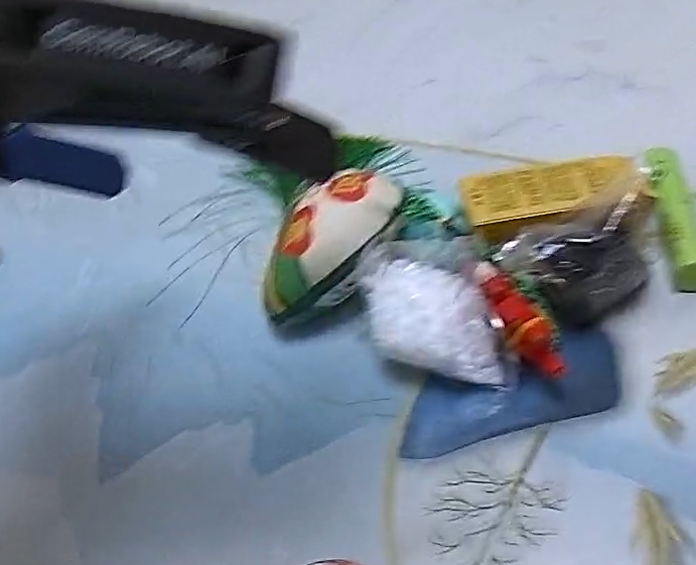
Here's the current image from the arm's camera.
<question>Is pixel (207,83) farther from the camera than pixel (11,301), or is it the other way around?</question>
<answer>pixel (11,301)</answer>
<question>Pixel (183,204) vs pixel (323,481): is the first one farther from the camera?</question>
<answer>yes</answer>
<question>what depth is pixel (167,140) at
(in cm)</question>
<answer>46.1 cm</answer>
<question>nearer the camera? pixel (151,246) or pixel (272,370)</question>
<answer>pixel (272,370)</answer>
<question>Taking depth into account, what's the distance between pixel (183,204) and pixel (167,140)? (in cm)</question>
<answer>7.9 cm</answer>
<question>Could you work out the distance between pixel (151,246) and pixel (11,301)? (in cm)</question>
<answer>8.4 cm</answer>
